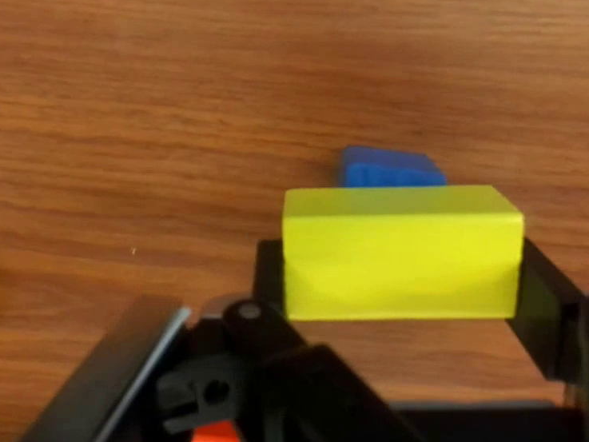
Between the blue block at (391,168) and the spot at pixel (358,45), what's the distance (inches)? No need to be exact. Leave out the unit.
2
10 in — is the spot at pixel (296,339) closer than that to the camera? (yes/no)
Yes
